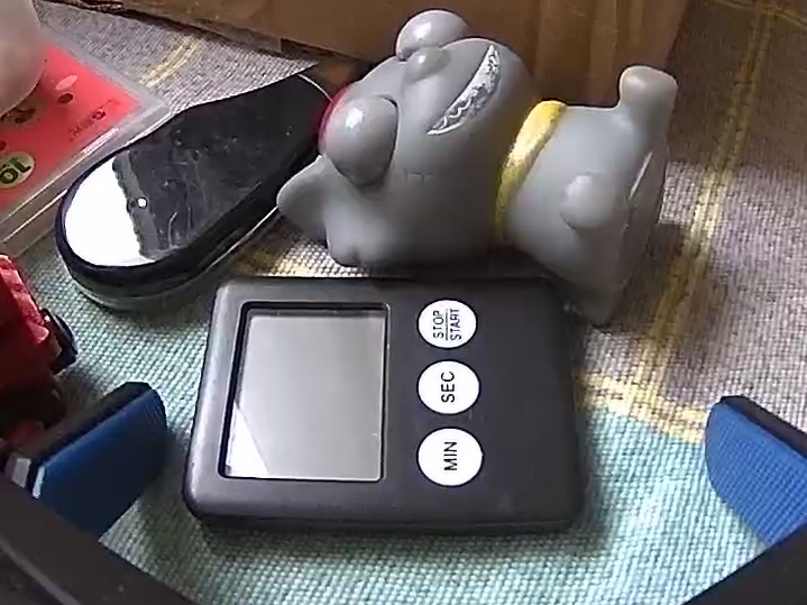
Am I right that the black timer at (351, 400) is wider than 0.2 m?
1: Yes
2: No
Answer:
2: No
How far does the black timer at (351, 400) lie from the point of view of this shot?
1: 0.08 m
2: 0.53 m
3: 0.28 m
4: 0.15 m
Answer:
4: 0.15 m
